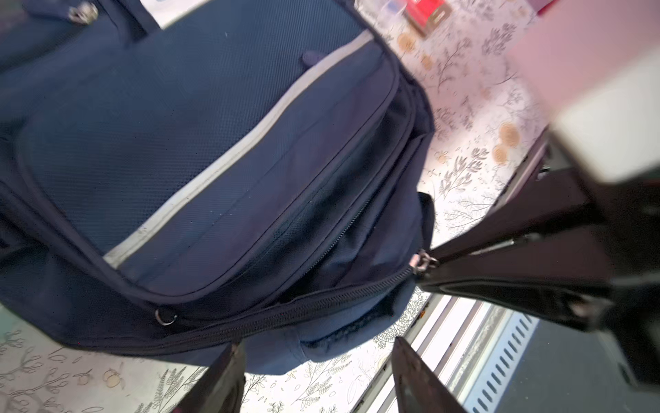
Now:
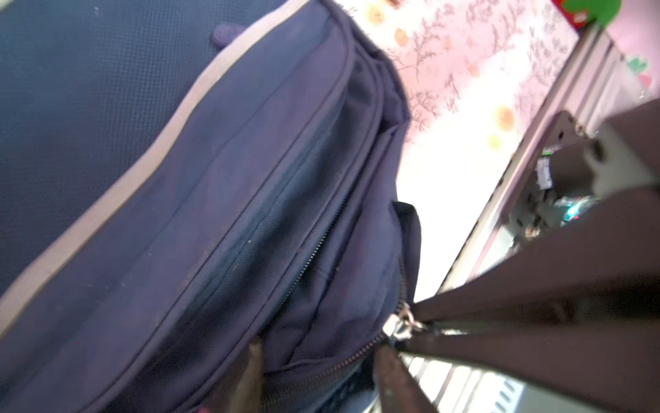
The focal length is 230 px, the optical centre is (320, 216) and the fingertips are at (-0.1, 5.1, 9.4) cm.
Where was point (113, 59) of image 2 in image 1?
[234, 67]
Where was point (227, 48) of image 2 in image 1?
[312, 68]
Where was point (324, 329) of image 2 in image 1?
[362, 268]
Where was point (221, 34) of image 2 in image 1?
[307, 58]
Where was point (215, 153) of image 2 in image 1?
[299, 136]
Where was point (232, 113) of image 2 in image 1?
[313, 111]
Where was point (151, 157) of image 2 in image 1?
[257, 133]
